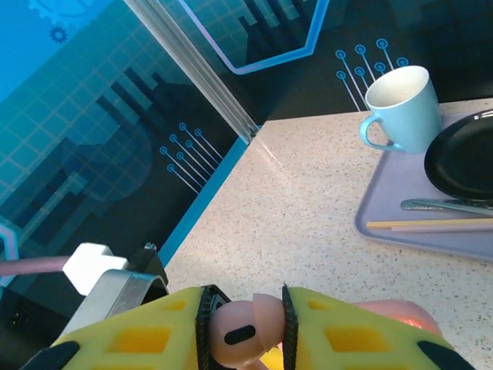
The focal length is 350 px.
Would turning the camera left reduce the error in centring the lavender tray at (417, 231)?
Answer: no
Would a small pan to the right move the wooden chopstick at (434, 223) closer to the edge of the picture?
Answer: no
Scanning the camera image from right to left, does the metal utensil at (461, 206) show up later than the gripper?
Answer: no
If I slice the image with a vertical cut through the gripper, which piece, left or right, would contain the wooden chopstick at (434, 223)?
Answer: right
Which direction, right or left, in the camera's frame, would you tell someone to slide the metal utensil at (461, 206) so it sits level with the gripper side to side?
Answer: left
